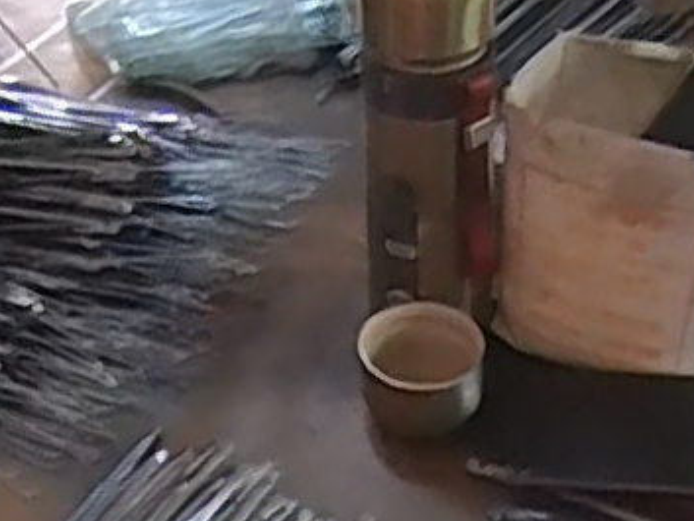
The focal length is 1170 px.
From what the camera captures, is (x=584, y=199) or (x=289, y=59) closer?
(x=584, y=199)

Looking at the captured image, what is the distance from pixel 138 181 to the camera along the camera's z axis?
2.246 feet

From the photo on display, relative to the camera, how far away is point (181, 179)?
0.688m

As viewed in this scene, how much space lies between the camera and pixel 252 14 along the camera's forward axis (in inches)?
35.27

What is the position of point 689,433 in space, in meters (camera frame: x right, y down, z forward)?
(0.178, 0.090, 0.618)

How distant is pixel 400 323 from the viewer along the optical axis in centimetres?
62.9

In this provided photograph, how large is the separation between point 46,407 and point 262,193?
19.4 cm

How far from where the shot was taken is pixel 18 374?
0.629 metres

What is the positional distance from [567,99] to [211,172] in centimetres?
21.7

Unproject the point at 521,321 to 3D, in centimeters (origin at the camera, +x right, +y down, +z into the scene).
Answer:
(9.4, 3.3, 63.6)

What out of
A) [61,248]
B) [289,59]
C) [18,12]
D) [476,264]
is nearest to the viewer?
[476,264]

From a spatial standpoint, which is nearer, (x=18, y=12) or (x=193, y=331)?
(x=193, y=331)

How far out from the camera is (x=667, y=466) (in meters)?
0.607

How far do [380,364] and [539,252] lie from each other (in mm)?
103

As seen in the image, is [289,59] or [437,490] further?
[289,59]

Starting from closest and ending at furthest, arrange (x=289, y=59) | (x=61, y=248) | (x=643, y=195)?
(x=643, y=195), (x=61, y=248), (x=289, y=59)

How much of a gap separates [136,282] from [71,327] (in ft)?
0.156

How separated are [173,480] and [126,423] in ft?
0.160

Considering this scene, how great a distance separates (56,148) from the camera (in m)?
0.702

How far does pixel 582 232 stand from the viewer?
0.573m

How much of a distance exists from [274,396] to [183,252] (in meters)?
0.097

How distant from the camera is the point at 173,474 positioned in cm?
59.5

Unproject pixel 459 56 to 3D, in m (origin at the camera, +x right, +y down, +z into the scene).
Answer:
(0.052, -0.094, 0.539)
